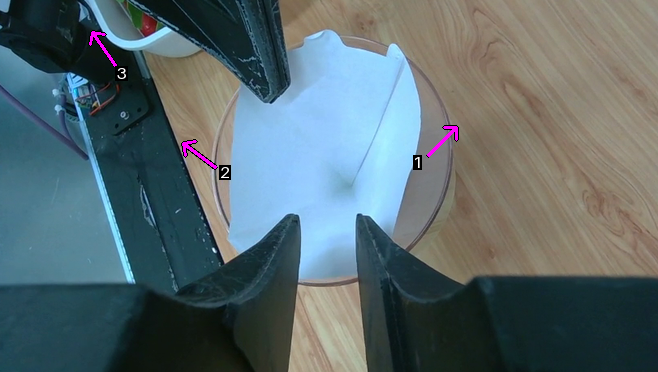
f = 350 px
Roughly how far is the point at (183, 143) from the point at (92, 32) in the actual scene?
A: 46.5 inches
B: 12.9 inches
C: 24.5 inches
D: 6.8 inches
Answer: D
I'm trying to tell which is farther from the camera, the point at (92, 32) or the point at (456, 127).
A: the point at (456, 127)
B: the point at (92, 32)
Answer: B
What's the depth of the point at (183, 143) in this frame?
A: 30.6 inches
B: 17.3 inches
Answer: B
